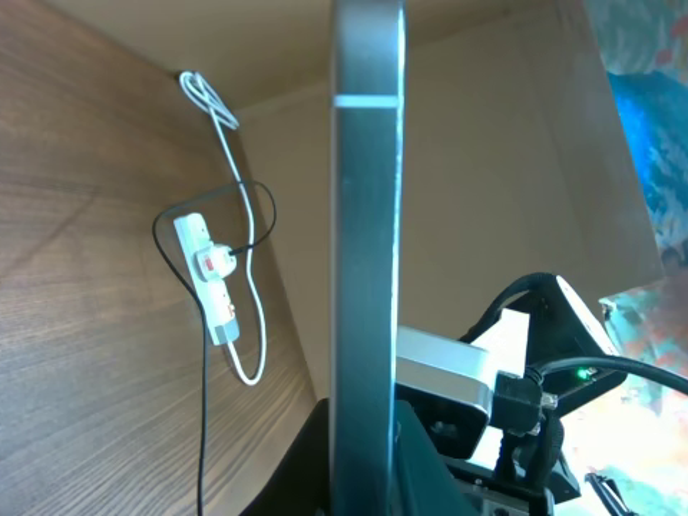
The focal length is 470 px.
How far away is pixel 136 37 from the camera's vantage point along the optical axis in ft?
2.262

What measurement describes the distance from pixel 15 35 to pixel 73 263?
249mm

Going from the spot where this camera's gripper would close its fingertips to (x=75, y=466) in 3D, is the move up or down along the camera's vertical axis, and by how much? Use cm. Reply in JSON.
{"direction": "down", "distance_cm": 15.5}

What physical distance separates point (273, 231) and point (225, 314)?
358 mm

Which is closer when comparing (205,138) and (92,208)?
(92,208)

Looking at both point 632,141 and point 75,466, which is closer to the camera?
point 75,466

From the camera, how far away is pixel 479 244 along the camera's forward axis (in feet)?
3.102

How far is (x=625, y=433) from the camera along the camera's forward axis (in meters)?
2.261

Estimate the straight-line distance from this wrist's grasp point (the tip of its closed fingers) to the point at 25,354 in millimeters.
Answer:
429

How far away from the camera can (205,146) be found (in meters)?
0.866

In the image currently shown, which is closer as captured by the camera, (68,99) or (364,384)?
(364,384)

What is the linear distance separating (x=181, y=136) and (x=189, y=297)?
28.5 centimetres

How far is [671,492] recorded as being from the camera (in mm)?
2235

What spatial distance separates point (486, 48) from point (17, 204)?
2.778ft

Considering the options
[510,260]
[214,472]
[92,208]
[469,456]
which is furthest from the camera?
[510,260]

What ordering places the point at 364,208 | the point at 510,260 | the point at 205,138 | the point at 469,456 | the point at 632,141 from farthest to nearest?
the point at 632,141 → the point at 510,260 → the point at 205,138 → the point at 469,456 → the point at 364,208

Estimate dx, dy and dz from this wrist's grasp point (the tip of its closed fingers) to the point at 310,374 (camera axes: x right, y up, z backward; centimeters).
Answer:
(-7.9, -23.0, -96.1)

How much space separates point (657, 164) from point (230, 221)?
2175mm

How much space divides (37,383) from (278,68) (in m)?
0.699

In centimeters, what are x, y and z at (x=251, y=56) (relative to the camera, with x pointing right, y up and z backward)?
(-16.4, 36.0, -83.9)

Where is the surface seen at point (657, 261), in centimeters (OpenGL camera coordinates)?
(62.6, -0.7, -88.9)

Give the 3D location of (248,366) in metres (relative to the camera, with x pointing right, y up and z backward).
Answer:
(-0.160, -0.183, -0.793)

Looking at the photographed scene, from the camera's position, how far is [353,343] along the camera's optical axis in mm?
63

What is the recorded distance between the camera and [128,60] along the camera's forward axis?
2.285 feet

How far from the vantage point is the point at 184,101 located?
829mm

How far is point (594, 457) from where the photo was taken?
2.301 m

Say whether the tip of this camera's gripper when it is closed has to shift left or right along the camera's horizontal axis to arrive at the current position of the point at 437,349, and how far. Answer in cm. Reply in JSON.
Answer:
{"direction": "right", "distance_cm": 2.8}
